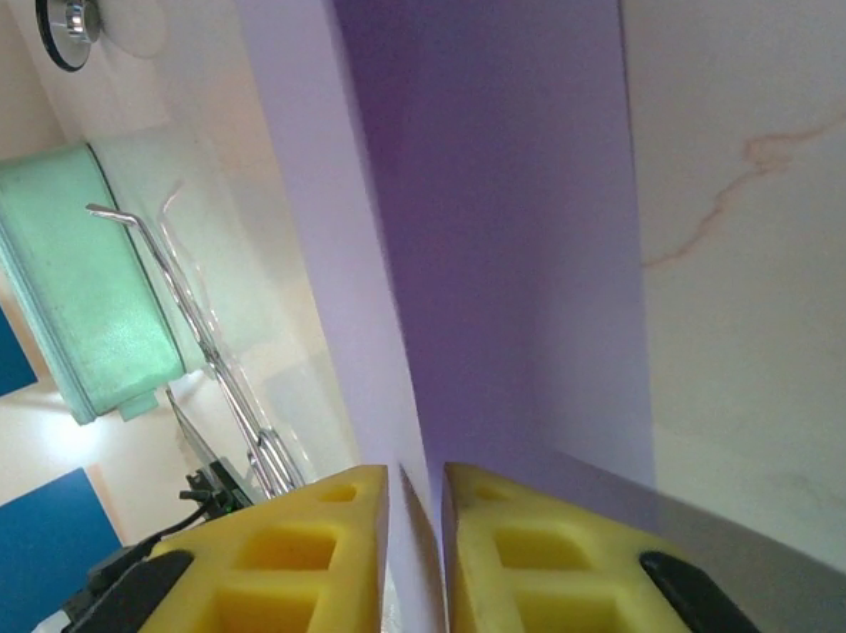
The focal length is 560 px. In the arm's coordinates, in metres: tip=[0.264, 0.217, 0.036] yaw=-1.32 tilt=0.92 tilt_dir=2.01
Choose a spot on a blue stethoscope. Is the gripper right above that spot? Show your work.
Blue stethoscope: at (66, 6)
Going straight down, the gripper lands at: (418, 489)
Gap right in the image: about -0.268 m
Gap up in the image: about 0.043 m
Image right, in the arm's axes = (cos(yaw), sin(yaw)) = (cos(-1.32), sin(-1.32)) = (0.248, -0.969)
Image up, in the arm's axes = (-sin(yaw), cos(yaw)) = (0.969, 0.248)
Move = gap right * image right + gap up * image up = -0.268 * (0.248, -0.969) + 0.043 * (0.969, 0.248) = (-0.025, 0.270) m
New position = tip + move = (0.264, 0.217) + (-0.025, 0.270) = (0.239, 0.487) m
Length of the move = sqrt((-0.025)^2 + 0.270^2) = 0.271 m
Lined up (within 0.02 m)? 0.271 >= 0.02, so no
